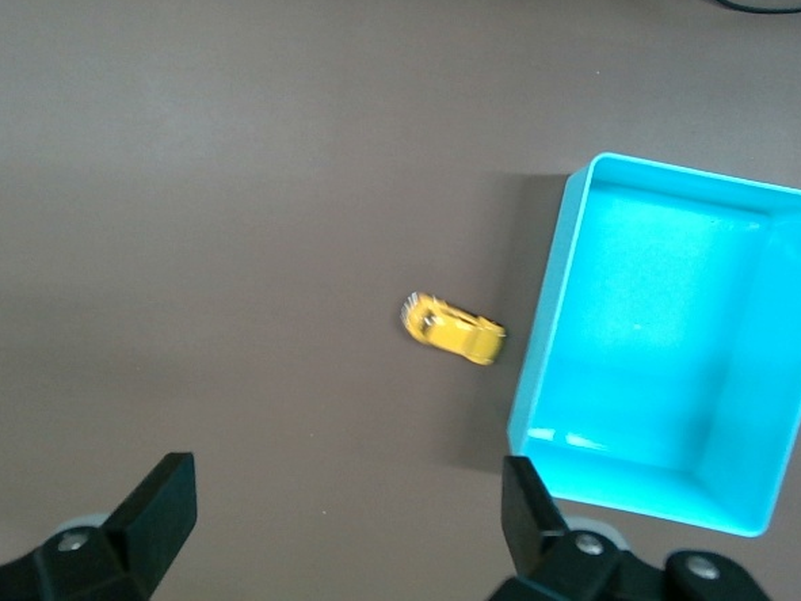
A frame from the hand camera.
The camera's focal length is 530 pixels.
<question>Are the gripper fingertips closer than 70 cm to the turquoise bin at column 542, row 357? Reply YES or NO.</question>
<answer>YES</answer>
<question>Whether the yellow beetle car at column 453, row 333 is to the gripper's right. Reply YES or NO.</question>
<answer>YES</answer>
<question>Distance the end effector must still advance to come level with the yellow beetle car at column 453, row 333 in centimeters? Tell me briefly.</question>
<answer>39.2 cm in the pointing direction.</answer>
